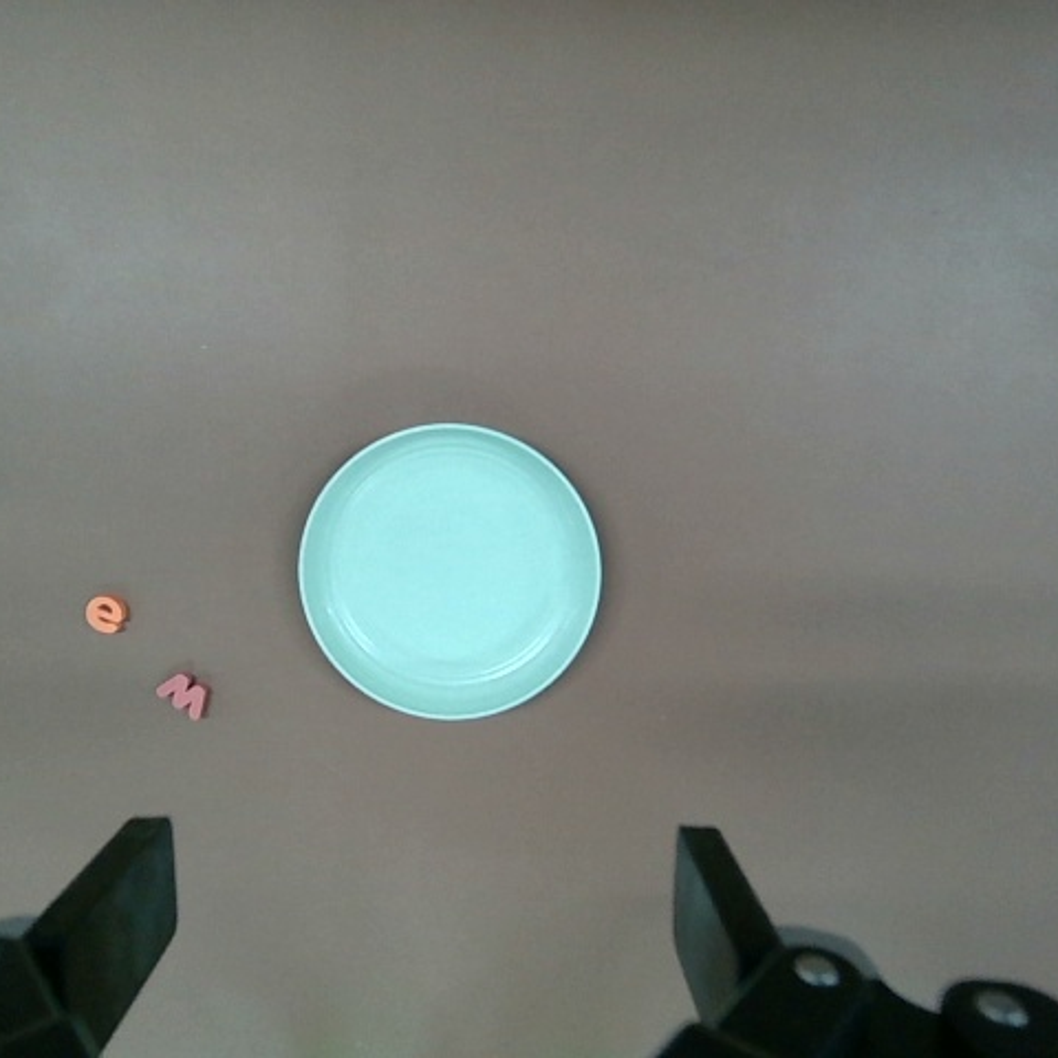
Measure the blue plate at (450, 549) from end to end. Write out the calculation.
Real span ≈ 19.9 cm
Edge pixels: (344, 466), (556, 678)
Span in pixels = √((556 − 344)² + (678 − 466)²) = 300 px
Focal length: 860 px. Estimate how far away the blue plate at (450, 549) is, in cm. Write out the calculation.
Depth = focal length × real span ÷ span in pixels = 860 × 19.9 ÷ 300 = 57.0 cm
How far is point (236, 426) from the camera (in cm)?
57.3
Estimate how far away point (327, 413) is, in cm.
57.0
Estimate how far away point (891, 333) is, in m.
0.551
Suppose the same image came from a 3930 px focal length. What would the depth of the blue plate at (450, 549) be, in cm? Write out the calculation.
Depth = focal length × real span ÷ span in pixels = 3930 × 19.9 ÷ 300 = 260.7 cm
